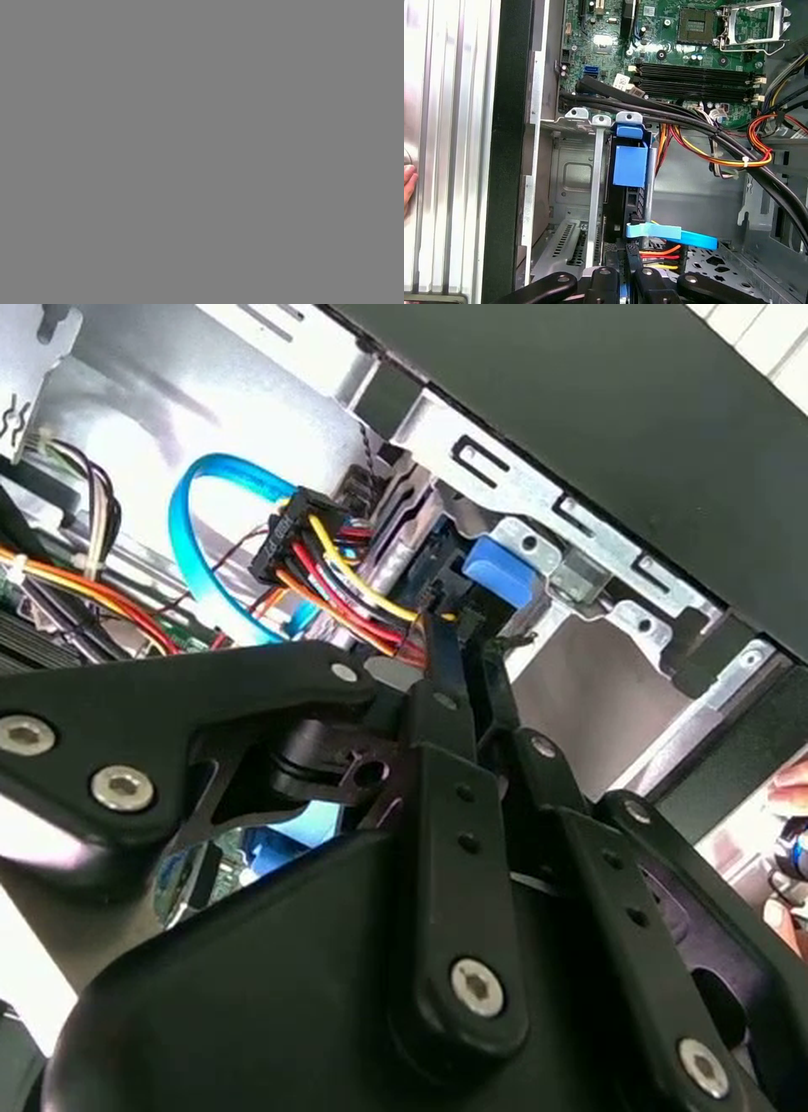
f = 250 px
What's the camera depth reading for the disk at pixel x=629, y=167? 163 mm.
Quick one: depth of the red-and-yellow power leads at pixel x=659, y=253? 172 mm.
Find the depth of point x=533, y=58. 150 mm.
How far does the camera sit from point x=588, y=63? 299 mm.
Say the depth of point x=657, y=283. 100 mm.
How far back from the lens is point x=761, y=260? 277 mm.
